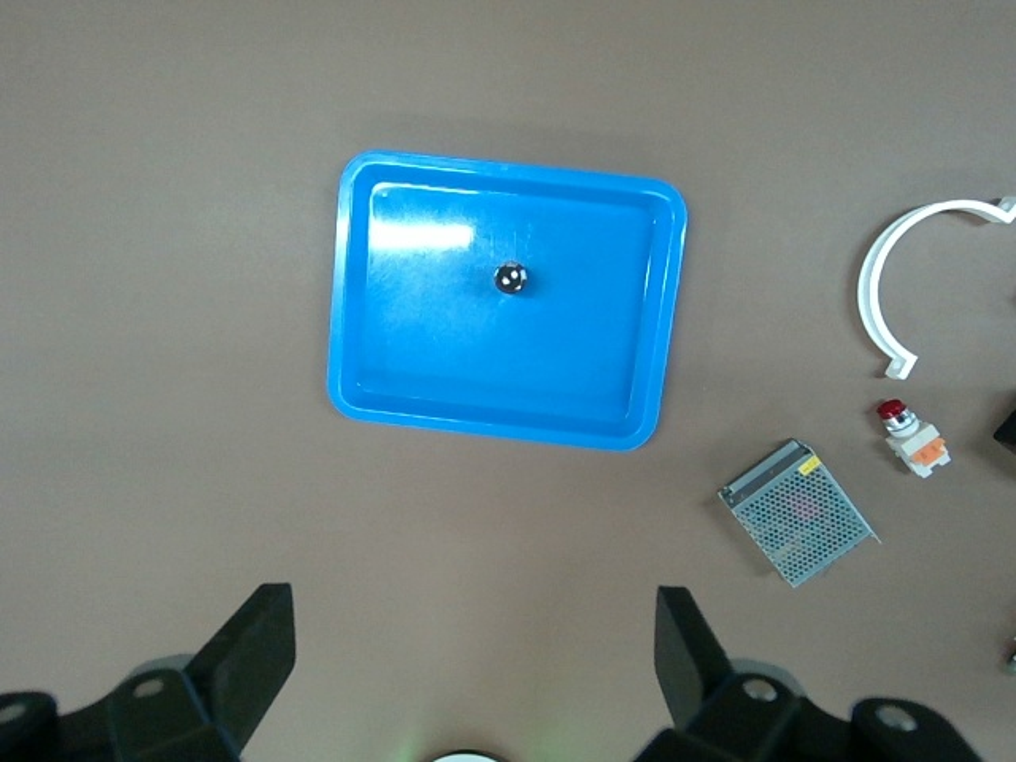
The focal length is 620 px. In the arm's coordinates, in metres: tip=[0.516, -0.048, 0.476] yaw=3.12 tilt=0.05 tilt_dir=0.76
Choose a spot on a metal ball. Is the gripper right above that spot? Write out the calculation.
Metal ball: pixel (511, 280)
Spot straight below the gripper: (520, 390)
Error right in the picture ~ -0.004 m
Error up in the picture ~ 0.111 m
Picture right, in the arm's axes = (cos(yaw), sin(yaw)) = (cos(3.12), sin(3.12)) = (-1.000, 0.022)
Picture up, in the arm's axes = (-sin(yaw), cos(yaw)) = (-0.022, -1.000)
Move = error right * picture right + error up * picture up = -0.004 * (-1.000, 0.022) + 0.111 * (-0.022, -1.000) = (0.002, -0.111) m
Goal = tip + move = (0.516, -0.048) + (0.002, -0.111) = (0.518, -0.159) m
Distance to move = sqrt(0.002**2 + (-0.111)**2) = 0.111 m
Lined up (within 0.02 m)? 0.111 >= 0.02, so no
